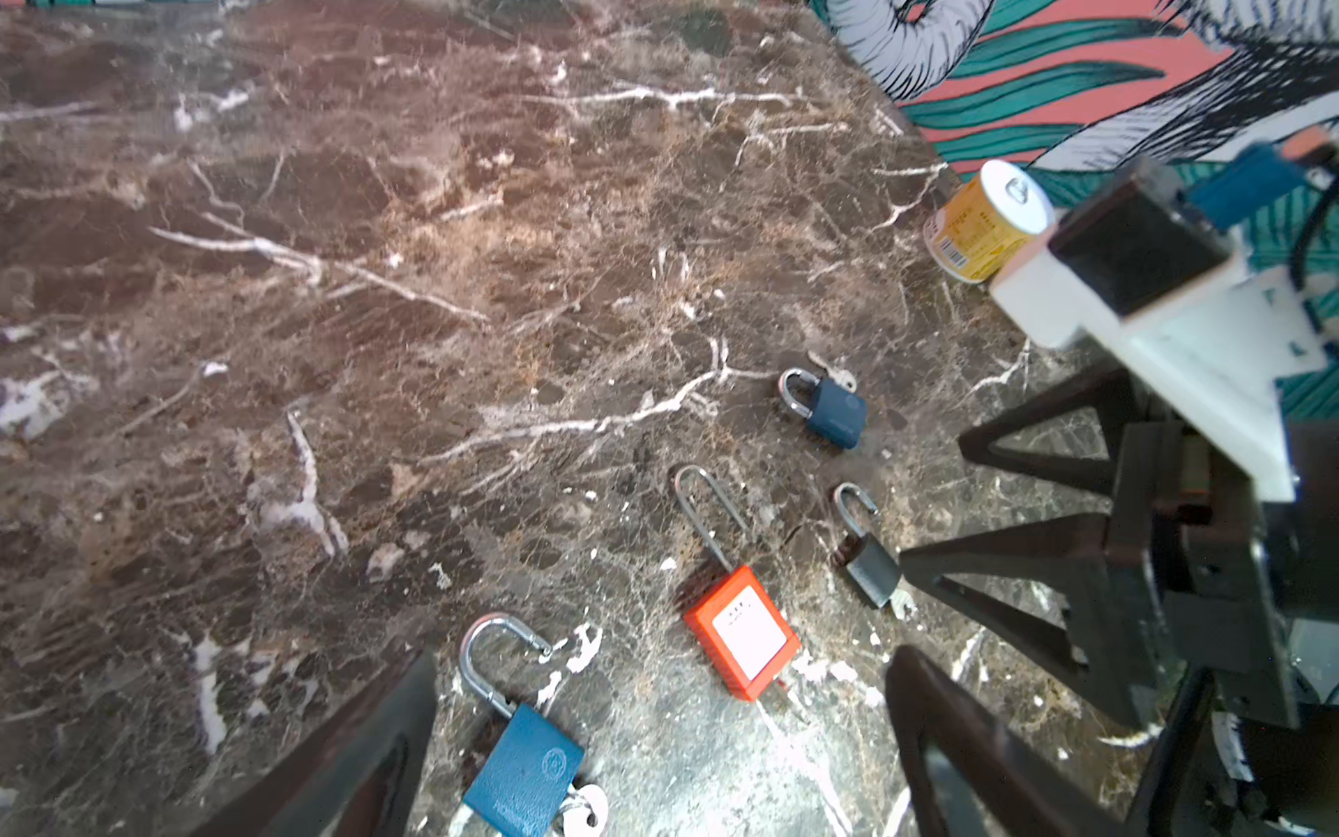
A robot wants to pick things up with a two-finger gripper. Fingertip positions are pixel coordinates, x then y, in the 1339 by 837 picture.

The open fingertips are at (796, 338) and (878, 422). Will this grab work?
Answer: No

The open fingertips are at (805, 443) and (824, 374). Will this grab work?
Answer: Yes

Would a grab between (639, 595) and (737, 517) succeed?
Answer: No

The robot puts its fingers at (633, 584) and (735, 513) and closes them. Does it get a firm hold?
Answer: No

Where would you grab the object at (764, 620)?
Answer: [[691, 674], [772, 591]]

